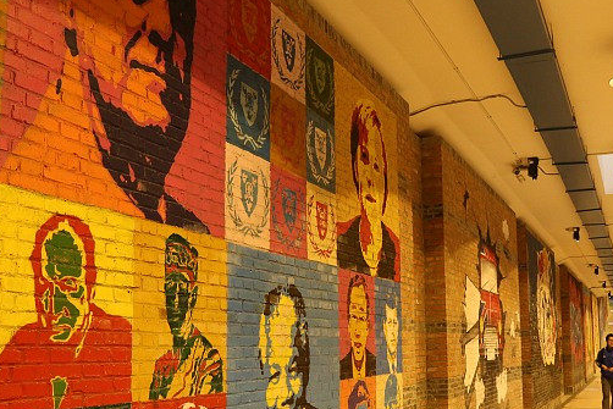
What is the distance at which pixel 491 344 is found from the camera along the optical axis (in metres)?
10.4

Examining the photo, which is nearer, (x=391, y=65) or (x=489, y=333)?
(x=391, y=65)

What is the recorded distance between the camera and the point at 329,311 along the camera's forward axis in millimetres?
5325

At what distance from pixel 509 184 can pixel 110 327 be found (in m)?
9.50

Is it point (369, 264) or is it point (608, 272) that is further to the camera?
point (608, 272)

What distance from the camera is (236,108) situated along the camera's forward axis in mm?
4328

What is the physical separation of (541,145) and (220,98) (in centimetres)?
643

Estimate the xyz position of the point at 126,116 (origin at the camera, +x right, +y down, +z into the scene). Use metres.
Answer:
(-0.85, -0.42, 3.40)

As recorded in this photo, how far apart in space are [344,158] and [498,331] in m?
6.39

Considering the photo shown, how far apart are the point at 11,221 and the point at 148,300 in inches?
35.1

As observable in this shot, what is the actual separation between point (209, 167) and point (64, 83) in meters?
1.11

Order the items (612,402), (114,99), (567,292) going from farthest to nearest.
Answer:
(567,292)
(612,402)
(114,99)

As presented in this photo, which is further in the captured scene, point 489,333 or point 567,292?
point 567,292

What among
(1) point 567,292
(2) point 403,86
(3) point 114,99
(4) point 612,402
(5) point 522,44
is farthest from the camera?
(1) point 567,292

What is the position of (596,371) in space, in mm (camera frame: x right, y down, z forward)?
(12369, 7148, 30335)

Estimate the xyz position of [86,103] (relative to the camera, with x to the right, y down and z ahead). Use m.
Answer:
(-0.97, -0.45, 3.16)

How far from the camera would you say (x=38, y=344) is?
2.78 meters

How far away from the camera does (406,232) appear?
23.7ft

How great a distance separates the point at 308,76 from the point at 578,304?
841 inches

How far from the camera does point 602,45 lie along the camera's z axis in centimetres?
639

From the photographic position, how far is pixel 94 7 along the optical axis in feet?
10.7

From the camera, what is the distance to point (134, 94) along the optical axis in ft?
11.4

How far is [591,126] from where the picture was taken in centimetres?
862
